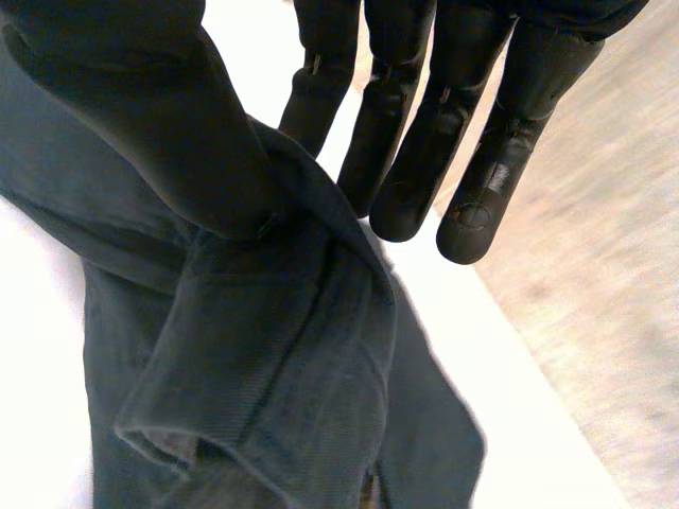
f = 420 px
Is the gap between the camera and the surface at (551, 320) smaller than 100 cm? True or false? True
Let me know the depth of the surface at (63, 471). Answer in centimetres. About 21.9 cm
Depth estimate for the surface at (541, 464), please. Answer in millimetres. About 485 mm
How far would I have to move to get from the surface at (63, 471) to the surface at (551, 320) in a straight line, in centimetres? About 59.0 cm
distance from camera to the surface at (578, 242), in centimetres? About 56.5 cm
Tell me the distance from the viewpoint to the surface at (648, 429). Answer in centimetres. About 52.8 cm
